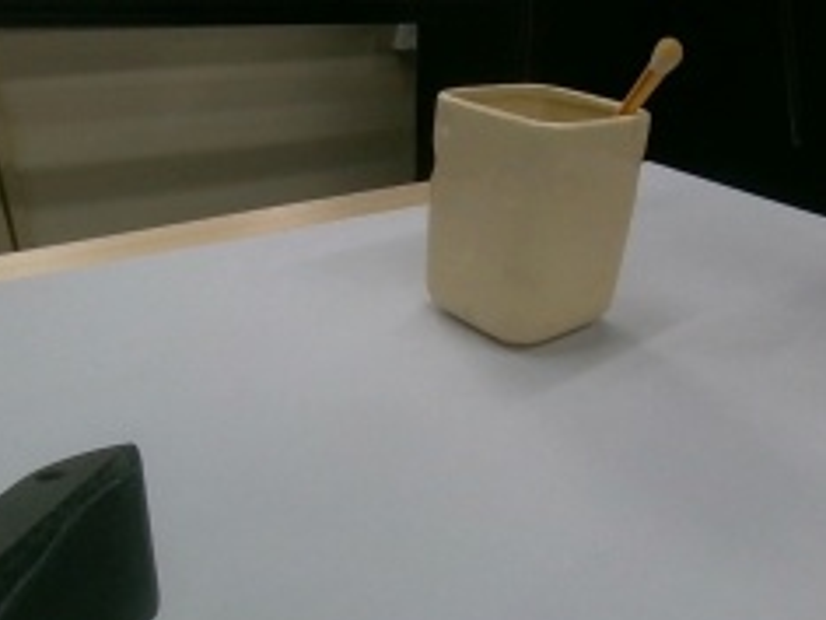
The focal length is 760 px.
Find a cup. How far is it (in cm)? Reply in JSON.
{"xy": [526, 211], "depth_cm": 33.7}
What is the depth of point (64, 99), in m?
1.336
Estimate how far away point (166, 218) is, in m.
1.556
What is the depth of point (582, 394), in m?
0.349
